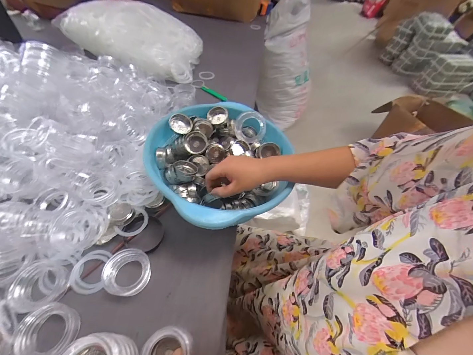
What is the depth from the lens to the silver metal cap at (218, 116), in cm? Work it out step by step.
Edges: (206, 115), (228, 115)
Actual size across the line of sight ≈ 4.9 cm
Size in the image = 228 - 206 = 22 px
Focal length ≈ 220 px
Depth = focal length * actual size / size in the image = 220 * 4.9 / 22 = 49.0 cm
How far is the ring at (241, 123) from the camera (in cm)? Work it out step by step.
Edges: (250, 110), (250, 143)
Actual size across the line of sight ≈ 7.2 cm
Size in the image = 143 - 110 = 33 px
Depth = focal length * actual size / size in the image = 220 * 7.2 / 33 = 48.0 cm
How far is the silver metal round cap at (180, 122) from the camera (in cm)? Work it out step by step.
Edges: (168, 123), (192, 123)
Actual size across the line of sight ≈ 5.0 cm
Size in the image = 192 - 168 = 24 px
Depth = focal length * actual size / size in the image = 220 * 5.0 / 24 = 45.8 cm
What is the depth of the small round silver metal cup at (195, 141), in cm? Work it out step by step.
Edges: (183, 142), (208, 142)
Actual size across the line of sight ≈ 5.1 cm
Size in the image = 208 - 183 = 25 px
Depth = focal length * actual size / size in the image = 220 * 5.1 / 25 = 44.9 cm
